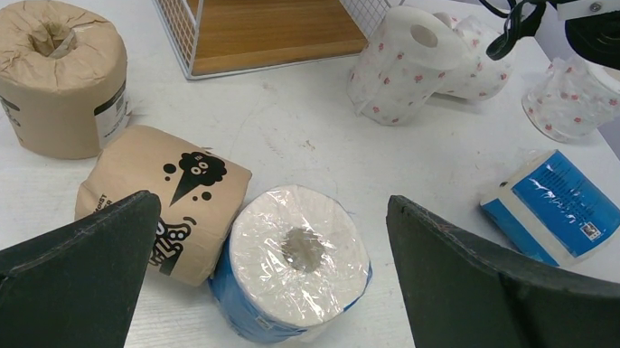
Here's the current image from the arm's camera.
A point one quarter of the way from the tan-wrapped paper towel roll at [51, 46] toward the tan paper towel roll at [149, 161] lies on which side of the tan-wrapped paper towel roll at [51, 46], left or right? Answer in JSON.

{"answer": "right"}

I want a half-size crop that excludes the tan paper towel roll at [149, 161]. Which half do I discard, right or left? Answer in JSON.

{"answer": "left"}

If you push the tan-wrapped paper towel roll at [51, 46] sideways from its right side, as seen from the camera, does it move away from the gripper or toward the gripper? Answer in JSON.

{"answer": "away from the gripper"}

